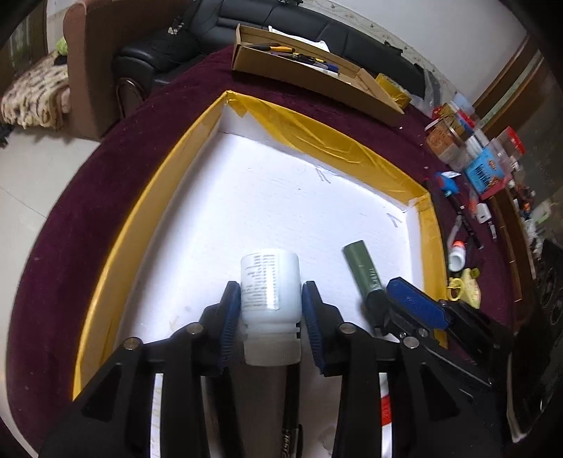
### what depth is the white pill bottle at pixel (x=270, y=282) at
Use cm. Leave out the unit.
10.4

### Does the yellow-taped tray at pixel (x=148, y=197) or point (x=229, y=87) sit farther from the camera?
point (x=229, y=87)

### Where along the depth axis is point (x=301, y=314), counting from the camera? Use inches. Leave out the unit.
4.1

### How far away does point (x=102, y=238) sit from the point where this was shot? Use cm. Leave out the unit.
10.8

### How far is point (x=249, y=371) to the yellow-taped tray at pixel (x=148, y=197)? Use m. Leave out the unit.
0.111

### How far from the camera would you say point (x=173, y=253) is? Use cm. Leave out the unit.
12.3

